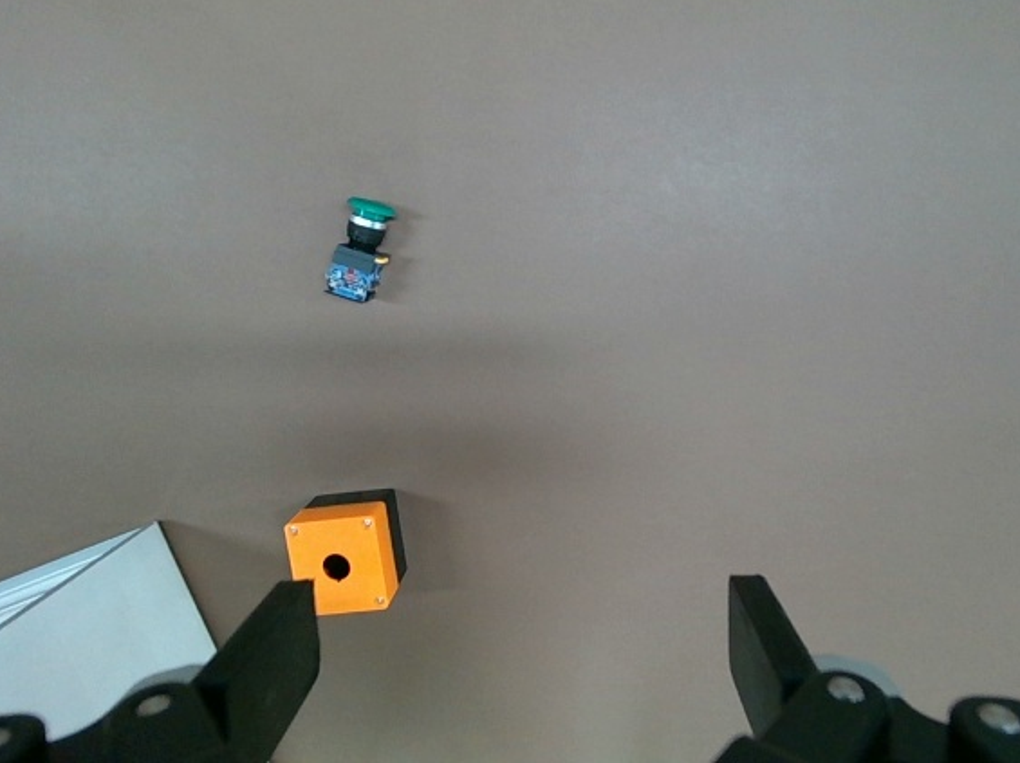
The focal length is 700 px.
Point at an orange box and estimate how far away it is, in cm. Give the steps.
Pixel: (345, 547)
Endpoints: (337, 495), (354, 611)
Size in pixels = √((354 - 337)² + (611 - 495)²) = 117 px
Actual size ≈ 9.3 cm
Depth = focal length · actual size / size in pixels = 700 · 9.3 / 117 = 55.6 cm
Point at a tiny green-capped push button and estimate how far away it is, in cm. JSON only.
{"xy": [374, 211], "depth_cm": 54.3}
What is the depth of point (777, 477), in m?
0.59
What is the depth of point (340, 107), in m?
0.56
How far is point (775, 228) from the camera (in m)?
0.56
